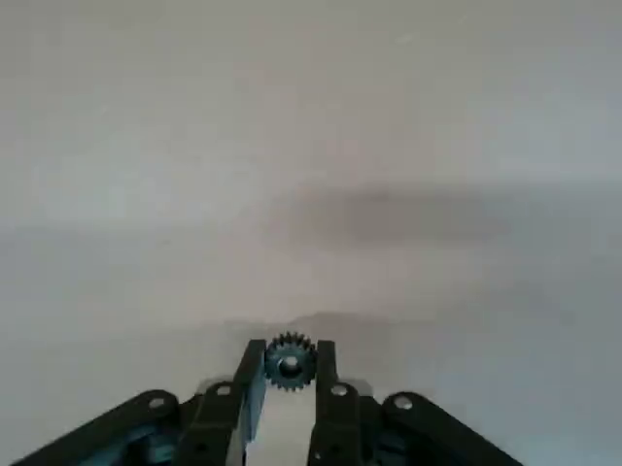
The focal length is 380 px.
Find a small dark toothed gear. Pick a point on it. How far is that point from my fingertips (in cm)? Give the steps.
Where the fingertips would meet: pixel (292, 360), depth ≈ 15.6 cm
Small dark toothed gear: pixel (290, 353), depth ≈ 14.6 cm
Forward = object depth − fingertip depth = 14.6 − 15.6 = -1.0 cm
Right of the fingertips ≈ 0.0 cm
Down from the fingertips ≈ -0.6 cm
Total distance = √(forward² + right² + down²) = √((-1.0)² + 0.0² + (-0.6)²) = 1.2 cm
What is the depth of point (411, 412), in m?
0.098
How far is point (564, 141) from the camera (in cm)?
18.6
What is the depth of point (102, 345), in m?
0.202
